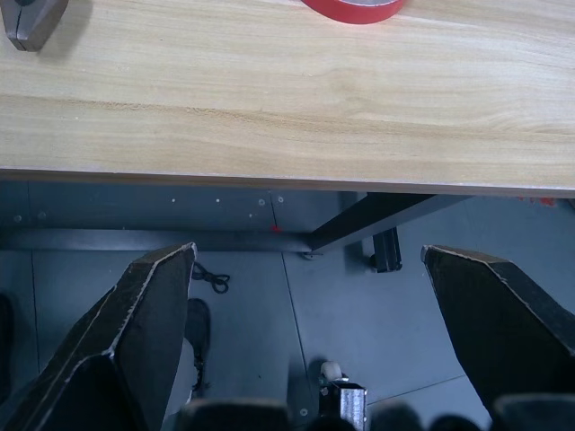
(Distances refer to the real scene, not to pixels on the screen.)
Estimate the distance that separates pixel [415, 135] and pixel [531, 322]. A rough figure will do. Reply in plain English.
Estimated: 16 cm.

Could you estimate how far pixel [508, 287] is from the camera? A rough figure will do. Reply in plain English.
That's 7 cm.

What's the distance to pixel [169, 371] from the camera position? A rough figure will do. Reply in plain English.
The camera is 8 cm from pixel [169, 371].

How far away from the viewer does pixel [493, 96] sit? A rough figure will do. Reply in plain English.
Somewhere near 22 cm.

I need to know which is nearer the camera, pixel [531, 322] or pixel [415, 135]. Reply in plain English.
That's pixel [531, 322].

